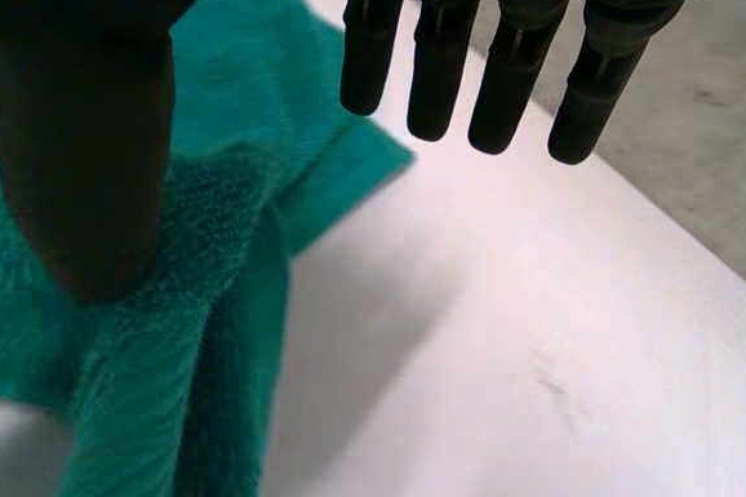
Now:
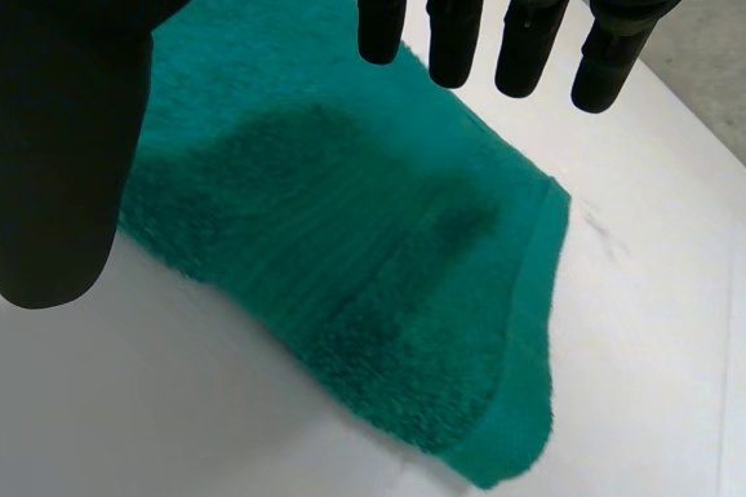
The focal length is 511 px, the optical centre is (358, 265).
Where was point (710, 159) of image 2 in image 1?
[673, 253]
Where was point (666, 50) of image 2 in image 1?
[619, 141]
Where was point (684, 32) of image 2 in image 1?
[633, 124]
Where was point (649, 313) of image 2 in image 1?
[616, 488]
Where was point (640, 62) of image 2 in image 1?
[594, 153]
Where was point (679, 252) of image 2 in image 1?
[646, 390]
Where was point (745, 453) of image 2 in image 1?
out of view
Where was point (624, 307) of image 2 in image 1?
[585, 491]
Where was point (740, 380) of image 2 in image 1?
out of view
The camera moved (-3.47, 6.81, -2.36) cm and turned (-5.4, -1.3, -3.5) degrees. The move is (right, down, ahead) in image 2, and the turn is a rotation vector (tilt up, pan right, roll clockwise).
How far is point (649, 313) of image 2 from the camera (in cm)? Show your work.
In image 1: (616, 488)
Lens distortion: small
Corrected for the turn = (616, 488) rotated by (5.4, 1.3, 3.5) degrees = (608, 450)
Disparity in y = 450 - 313 = 137 px
Pixels from centre = 450 - 265 = 185 px
Depth = (focal length · move down - pixels from centre · move ahead) / disparity = (511 · 6.81 - 185 · (-2.36)) / 137 = (3479.91 - (-436.6)) / 137 = 3916.51 / 137 = 28.6 cm
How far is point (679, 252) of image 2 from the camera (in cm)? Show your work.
In image 1: (646, 390)
Lens distortion: small
Corrected for the turn = (646, 390) rotated by (5.4, 1.3, 3.5) degrees = (649, 359)
Disparity in y = 359 - 252 = 107 px
Pixels from centre = 359 - 265 = 94 px
Depth = (focal length · move down - pixels from centre · move ahead) / disparity = (511 · 6.81 - 94 · (-2.36)) / 107 = (3479.91 - (-221.84)) / 107 = 3701.75 / 107 = 34.6 cm
